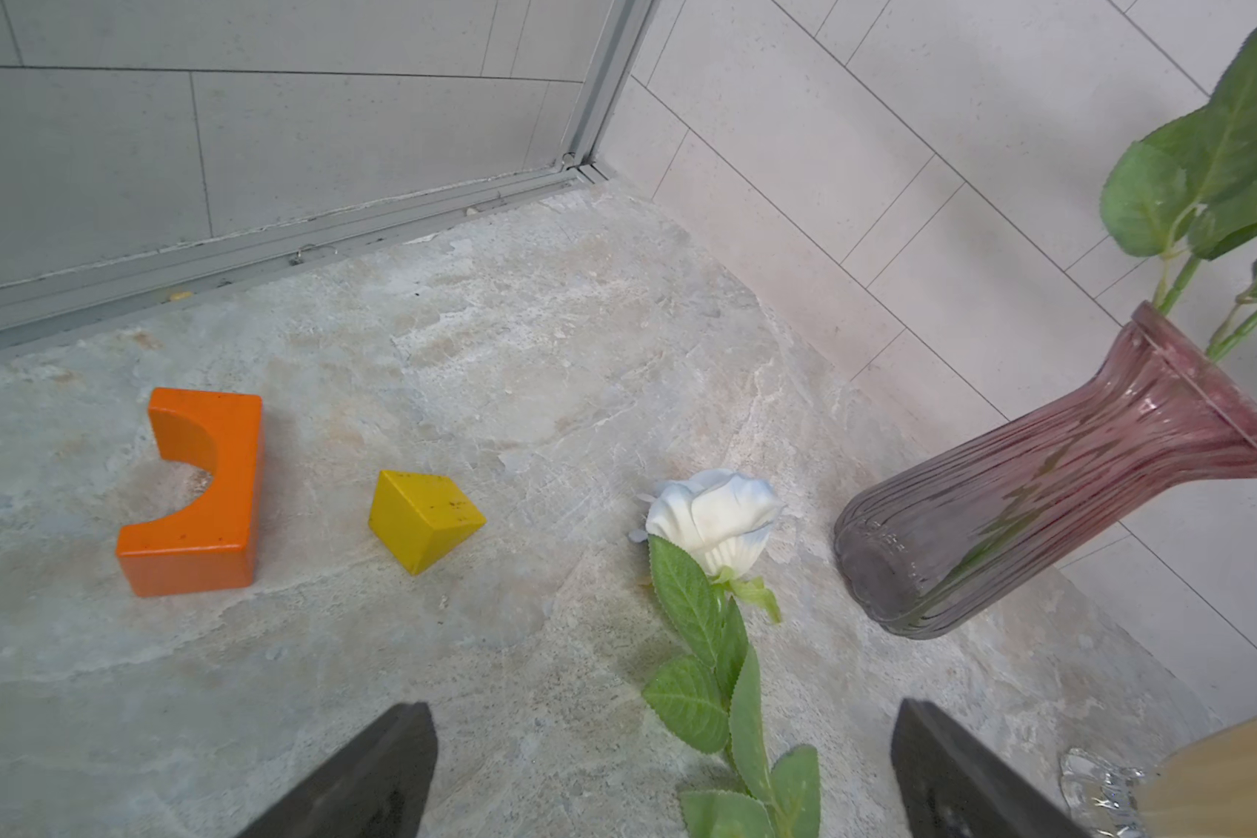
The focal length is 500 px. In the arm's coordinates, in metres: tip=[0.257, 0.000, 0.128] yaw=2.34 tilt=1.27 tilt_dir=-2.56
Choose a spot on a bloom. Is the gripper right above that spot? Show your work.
Bloom: pixel (709, 512)
Where the gripper would land: (486, 811)
Gap right in the picture ≈ 0.066 m
Gap up in the picture ≈ 0.109 m
Picture right, in the arm's axes = (cos(yaw), sin(yaw)) = (cos(2.34), sin(2.34)) = (-0.696, 0.718)
Picture up, in the arm's axes = (-sin(yaw), cos(yaw)) = (-0.718, -0.696)
Move = gap right * picture right + gap up * picture up = 0.066 * (-0.696, 0.718) + 0.109 * (-0.718, -0.696) = (-0.124, -0.028) m
Target = tip + move = (0.257, 0.000) + (-0.124, -0.028) = (0.133, -0.028) m
Distance to move = sqrt((-0.124)^2 + (-0.028)^2) = 0.127 m
Lined up (within 0.02 m)? 0.127 >= 0.02, so no
